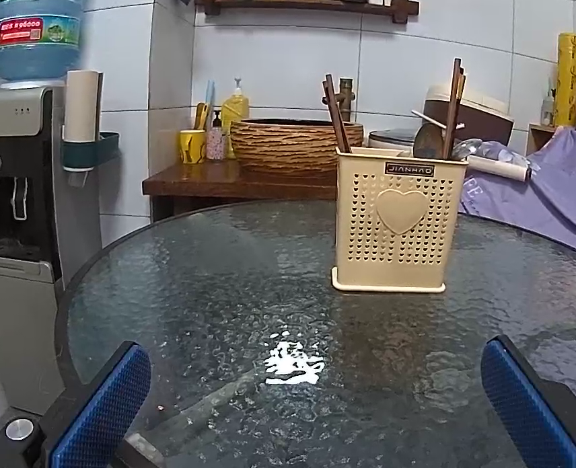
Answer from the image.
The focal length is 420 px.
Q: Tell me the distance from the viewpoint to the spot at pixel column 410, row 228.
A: About 43.8 cm
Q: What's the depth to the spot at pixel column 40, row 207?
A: About 85.2 cm
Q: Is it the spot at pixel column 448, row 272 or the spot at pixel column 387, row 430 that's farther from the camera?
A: The spot at pixel column 448, row 272
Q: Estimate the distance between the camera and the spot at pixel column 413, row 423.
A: About 26.2 cm
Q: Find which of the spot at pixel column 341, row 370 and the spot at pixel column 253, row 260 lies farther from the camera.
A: The spot at pixel column 253, row 260
